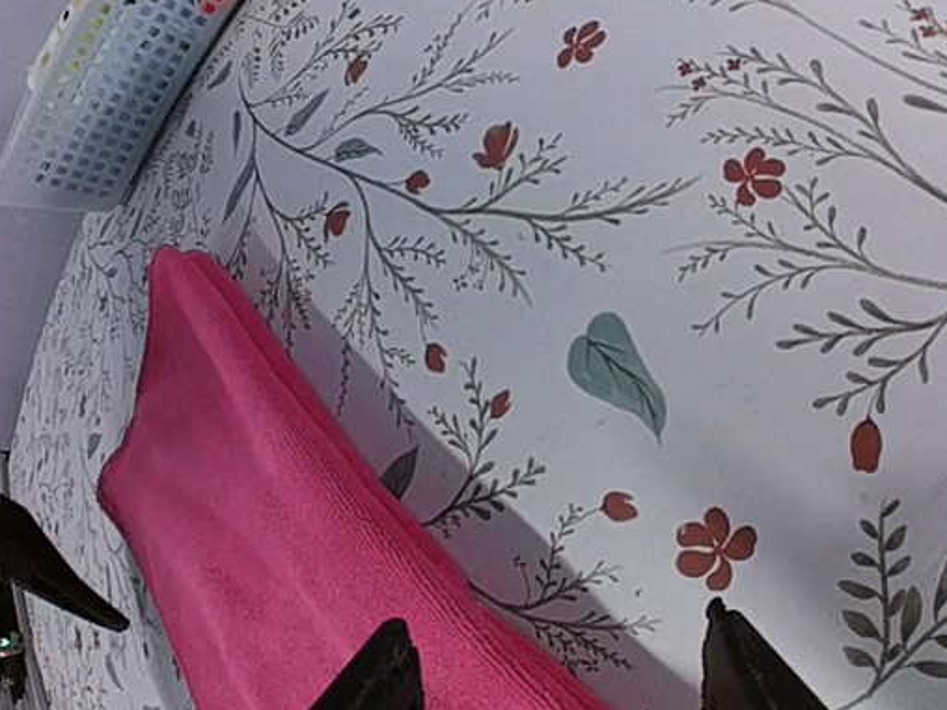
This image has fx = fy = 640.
1. How much approach distance remains between the fingertips and the pink towel near (274, 548)?
a: 94 millimeters
b: 62 millimeters
b: 62 millimeters
2. How much left-right adjustment before the fingers are lined up with the pink towel near (274, 548)?
a: left 84 millimeters
b: right 84 millimeters
a: left 84 millimeters
